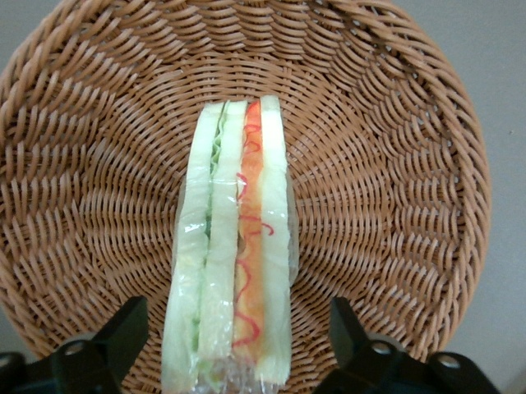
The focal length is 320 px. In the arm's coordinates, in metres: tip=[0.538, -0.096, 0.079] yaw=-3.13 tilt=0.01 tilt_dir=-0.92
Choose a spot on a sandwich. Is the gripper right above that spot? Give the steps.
Sandwich: pixel (234, 263)
Where the gripper would land: (241, 303)
Offset right in the picture ≈ -0.001 m
Offset up in the picture ≈ 0.032 m
Picture right, in the arm's axes = (cos(yaw), sin(yaw)) = (cos(-3.13), sin(-3.13)) = (-1.000, -0.012)
Picture up, in the arm's axes = (-sin(yaw), cos(yaw)) = (0.012, -1.000)
Move = offset right × picture right + offset up × picture up = -0.001 × (-1.000, -0.012) + 0.032 × (0.012, -1.000) = (0.001, -0.032) m
Target = tip + move = (0.538, -0.096) + (0.001, -0.032) = (0.539, -0.128) m
Distance to move = √(0.001² + (-0.032)²) = 0.032 m
Lined up (within 0.02 m)? 0.032 ≥ 0.02, so no
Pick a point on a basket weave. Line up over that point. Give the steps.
Basket weave: pixel (394, 164)
Where the gripper would land: (241, 303)
Offset right in the picture ≈ 0.098 m
Offset up in the picture ≈ 0.068 m
Picture right, in the arm's axes = (cos(yaw), sin(yaw)) = (cos(-3.13), sin(-3.13)) = (-1.000, -0.012)
Picture up, in the arm's axes = (-sin(yaw), cos(yaw)) = (0.012, -1.000)
Move = offset right × picture right + offset up × picture up = 0.098 × (-1.000, -0.012) + 0.068 × (0.012, -1.000) = (-0.097, -0.069) m
Target = tip + move = (0.538, -0.096) + (-0.097, -0.069) = (0.441, -0.165) m
Distance to move = √((-0.097)² + (-0.069)²) = 0.119 m
Lined up already (within 0.02 m)? 0.119 ≥ 0.02, so no
